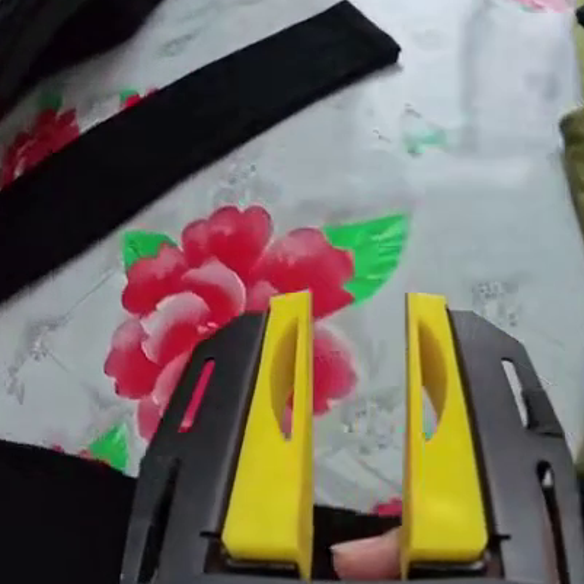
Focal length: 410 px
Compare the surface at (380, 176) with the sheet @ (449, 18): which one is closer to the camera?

the surface at (380, 176)

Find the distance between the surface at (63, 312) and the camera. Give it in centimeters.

33.6cm

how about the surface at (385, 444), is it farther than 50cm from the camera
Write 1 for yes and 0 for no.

0

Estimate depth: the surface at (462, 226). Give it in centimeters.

26.9cm

